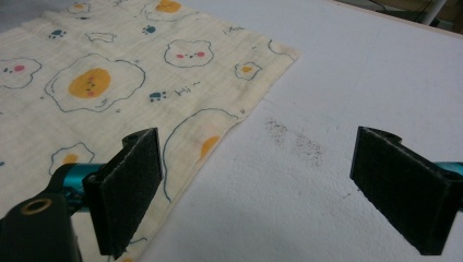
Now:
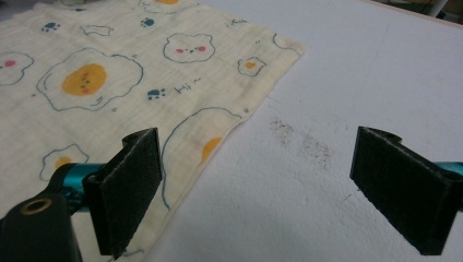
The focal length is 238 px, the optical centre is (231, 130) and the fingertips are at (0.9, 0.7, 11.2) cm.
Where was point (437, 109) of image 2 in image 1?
[424, 110]
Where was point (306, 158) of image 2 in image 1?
[299, 156]
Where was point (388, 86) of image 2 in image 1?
[378, 89]
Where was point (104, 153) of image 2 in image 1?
[109, 151]
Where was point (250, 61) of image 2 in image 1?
[246, 66]
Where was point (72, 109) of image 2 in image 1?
[78, 110]
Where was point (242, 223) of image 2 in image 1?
[239, 214]
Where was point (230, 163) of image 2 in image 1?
[228, 160]
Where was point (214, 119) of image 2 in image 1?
[212, 119]
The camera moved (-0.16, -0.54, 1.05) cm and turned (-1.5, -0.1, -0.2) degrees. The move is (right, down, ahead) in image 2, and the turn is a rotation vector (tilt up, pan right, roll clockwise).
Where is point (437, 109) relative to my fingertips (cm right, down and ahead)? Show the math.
In image 1: (424, 110)
Lens distortion: small
Without the rotation = (424, 110) rotated by (1.5, 0.1, 0.2) degrees = (425, 104)
Parallax in x = 425 − 437 = -12 px
Pixels from centre = 425 − 231 = 194 px
Depth = (focal length × move right − pixels from centre × move ahead) / parallax = (238 × (-0.16) − 194 × 1.05) / (-12) = (-38.08 − 203.7) / (-12) = -241.78 / (-12) = 20.1 cm
Right of the camera ≈ 17.6 cm
Down from the camera ≈ -1.8 cm
From the fingertips = (right, down, depth) − fingertips = (17.6, -1.8, 20.1) − (0.9, 0.7, 11.2) = (16.7, -2.5, 8.9) cm
Between the fingers? no
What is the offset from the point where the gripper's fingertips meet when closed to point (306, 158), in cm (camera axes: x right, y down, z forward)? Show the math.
In image 1: (299, 156)
Lens distortion: small
Without the rotation = (299, 156) rotated by (1.5, 0.1, 0.2) degrees = (299, 150)
Parallax in y = 150 − 158 = -8 px, too small to triangulate
Depth ≈ 16.2 cm
Right of the camera = (x − centre x) × depth / focal length = (306 − 231) × 16.2 / 238 = 5.1 cm
Down from the camera = (y − centre y) × depth / focal length = (158 − 130) × 16.2 / 238 = 1.9 cm
From the fingertips = (right, down, depth) − fingertips = (5.1, 1.9, 16.2) − (0.9, 0.7, 11.2) = (4.2, 1.2, 5.0) cm
Between the fingers? no
